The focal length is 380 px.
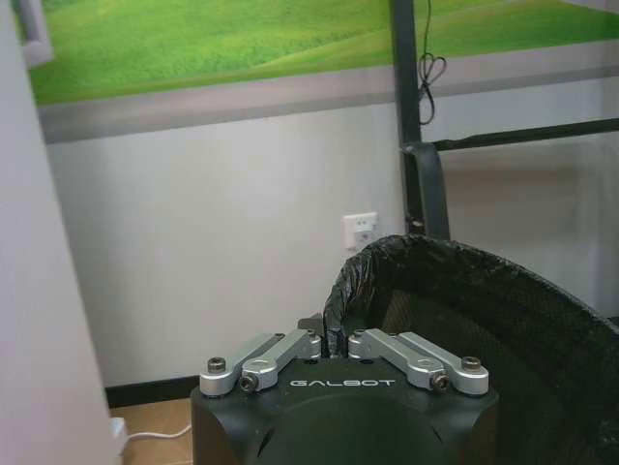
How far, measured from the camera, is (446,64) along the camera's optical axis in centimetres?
88.4

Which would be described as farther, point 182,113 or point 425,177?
point 182,113

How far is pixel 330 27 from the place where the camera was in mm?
854

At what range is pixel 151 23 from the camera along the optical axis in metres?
0.831

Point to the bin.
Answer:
(502, 328)

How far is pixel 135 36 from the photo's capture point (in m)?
0.834

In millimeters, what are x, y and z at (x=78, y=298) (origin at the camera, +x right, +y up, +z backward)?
(-414, -105, -678)

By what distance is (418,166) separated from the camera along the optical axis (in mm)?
701

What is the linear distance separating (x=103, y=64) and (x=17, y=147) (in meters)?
0.379

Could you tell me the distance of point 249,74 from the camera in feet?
2.834

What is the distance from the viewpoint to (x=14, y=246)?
1.738 ft

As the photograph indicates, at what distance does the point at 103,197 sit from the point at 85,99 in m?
0.223

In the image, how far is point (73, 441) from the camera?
23.91 inches

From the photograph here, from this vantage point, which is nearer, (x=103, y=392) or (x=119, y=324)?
(x=103, y=392)

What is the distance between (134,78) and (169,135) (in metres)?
0.142

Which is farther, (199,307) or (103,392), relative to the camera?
(199,307)

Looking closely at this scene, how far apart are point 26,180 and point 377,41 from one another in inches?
29.52

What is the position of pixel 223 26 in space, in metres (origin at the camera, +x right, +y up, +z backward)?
(-0.192, 0.476, -0.841)
